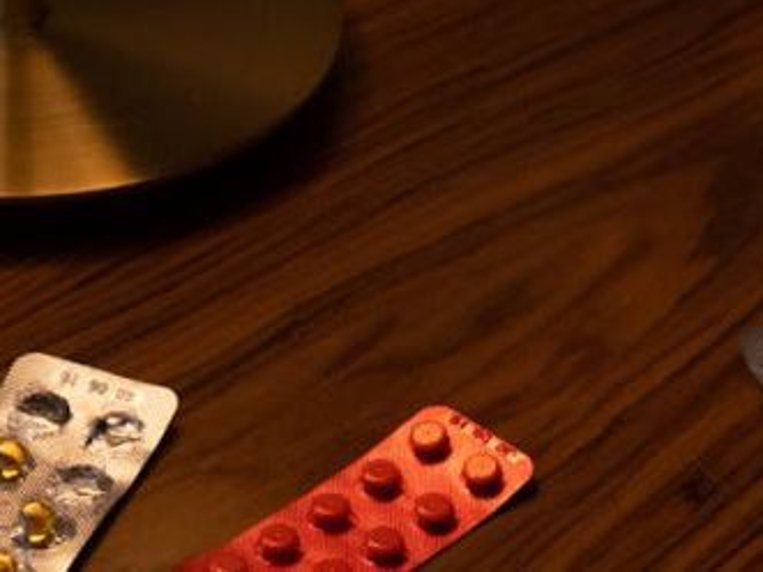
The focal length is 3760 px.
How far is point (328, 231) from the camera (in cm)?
85.2
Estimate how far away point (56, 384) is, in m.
0.790
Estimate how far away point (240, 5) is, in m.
0.904
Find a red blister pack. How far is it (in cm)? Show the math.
Pixel: (388, 503)
Edges: (180, 568), (522, 453)
Apparent size = √((522 − 180)² + (568 − 453)²) = 361 px
Physical size ≈ 7.4 cm
Depth = focal length × physical size ÷ apparent size = 3760 × 7.4 ÷ 361 = 77.1 cm
